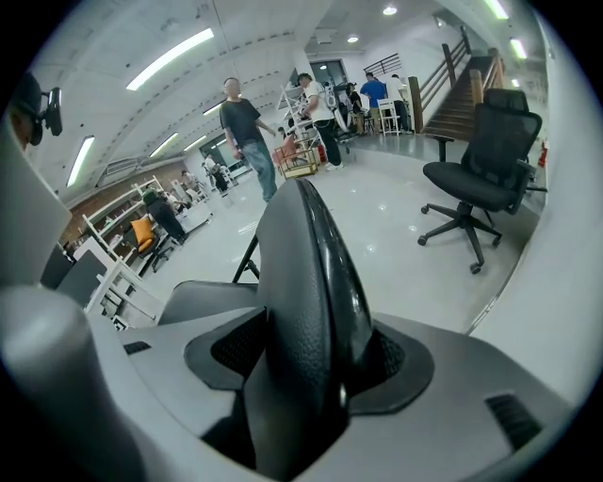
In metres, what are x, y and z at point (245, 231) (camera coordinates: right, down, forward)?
(-0.750, -0.112, 1.759)

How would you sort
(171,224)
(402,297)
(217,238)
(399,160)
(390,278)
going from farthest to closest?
(171,224) → (217,238) → (399,160) → (390,278) → (402,297)

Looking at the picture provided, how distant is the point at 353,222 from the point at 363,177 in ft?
3.419

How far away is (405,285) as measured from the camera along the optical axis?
0.664m

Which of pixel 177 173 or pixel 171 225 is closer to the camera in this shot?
pixel 171 225

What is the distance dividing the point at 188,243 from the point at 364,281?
2961 mm

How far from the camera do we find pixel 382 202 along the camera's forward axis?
126.7cm

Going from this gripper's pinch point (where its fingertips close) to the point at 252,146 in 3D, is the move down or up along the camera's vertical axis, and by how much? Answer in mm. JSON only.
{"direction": "up", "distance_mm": 1175}

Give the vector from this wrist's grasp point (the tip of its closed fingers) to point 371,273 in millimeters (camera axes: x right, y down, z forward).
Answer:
(419, 152, 695)

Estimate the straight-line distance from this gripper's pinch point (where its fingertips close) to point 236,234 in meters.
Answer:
1.885

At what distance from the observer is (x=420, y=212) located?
0.995 m

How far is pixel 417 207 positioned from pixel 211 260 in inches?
88.01

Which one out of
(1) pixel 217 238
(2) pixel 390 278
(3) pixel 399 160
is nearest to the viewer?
(2) pixel 390 278

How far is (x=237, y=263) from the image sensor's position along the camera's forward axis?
1.311 m

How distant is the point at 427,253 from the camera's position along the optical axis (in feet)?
2.410

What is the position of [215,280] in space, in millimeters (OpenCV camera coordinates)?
(-862, 395, 1235)

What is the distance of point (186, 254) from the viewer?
197.3cm

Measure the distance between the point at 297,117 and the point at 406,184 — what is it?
2904mm

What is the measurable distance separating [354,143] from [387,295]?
3043 mm

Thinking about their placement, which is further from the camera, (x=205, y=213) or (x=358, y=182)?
(x=205, y=213)

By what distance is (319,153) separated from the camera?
2805mm

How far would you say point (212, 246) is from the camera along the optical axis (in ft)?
5.920

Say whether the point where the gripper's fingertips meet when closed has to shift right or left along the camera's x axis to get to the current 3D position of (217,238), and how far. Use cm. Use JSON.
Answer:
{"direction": "left", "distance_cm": 127.1}

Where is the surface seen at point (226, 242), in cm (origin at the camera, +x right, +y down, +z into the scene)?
(-100.4, 3.5, 172.6)

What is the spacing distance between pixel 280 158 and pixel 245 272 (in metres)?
2.969

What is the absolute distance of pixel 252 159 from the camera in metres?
1.563

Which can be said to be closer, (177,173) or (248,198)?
(248,198)
